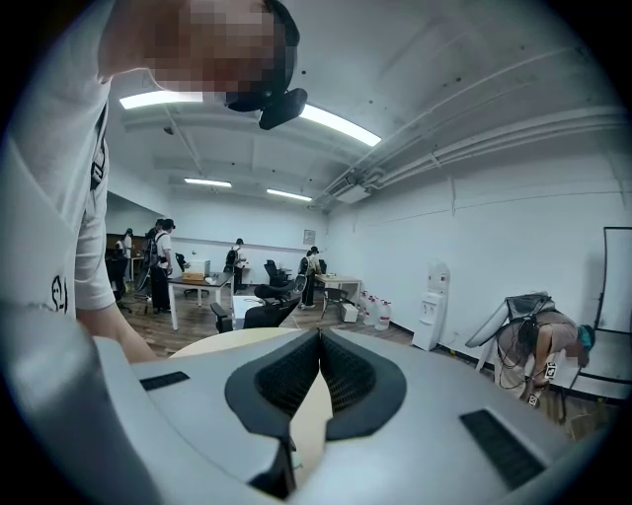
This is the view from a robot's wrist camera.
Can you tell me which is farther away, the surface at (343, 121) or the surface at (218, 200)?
the surface at (218, 200)
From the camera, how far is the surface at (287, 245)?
5.32 m
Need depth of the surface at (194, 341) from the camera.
1.51 m
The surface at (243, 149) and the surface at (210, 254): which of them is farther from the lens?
the surface at (210, 254)
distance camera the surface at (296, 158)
3.17 m
